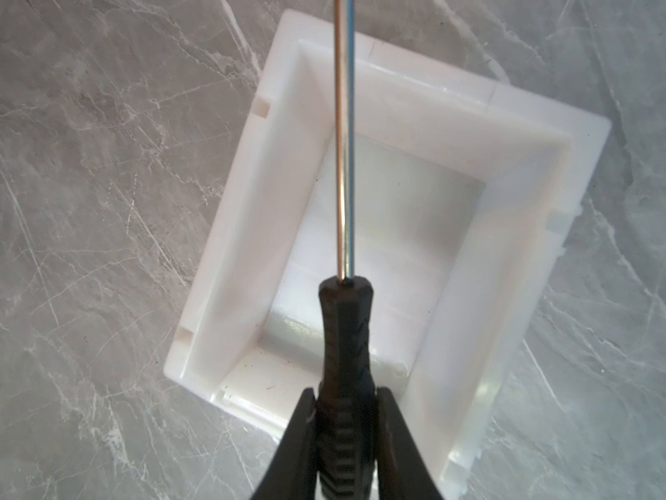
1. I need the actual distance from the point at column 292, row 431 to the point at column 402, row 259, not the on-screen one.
About 12.1 cm, straight-line.
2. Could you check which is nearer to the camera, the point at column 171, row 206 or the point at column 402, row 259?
That would be the point at column 402, row 259.
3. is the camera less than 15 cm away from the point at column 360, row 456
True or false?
true
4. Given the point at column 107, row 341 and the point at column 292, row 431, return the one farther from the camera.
It's the point at column 107, row 341.
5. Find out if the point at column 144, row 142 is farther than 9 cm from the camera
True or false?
true
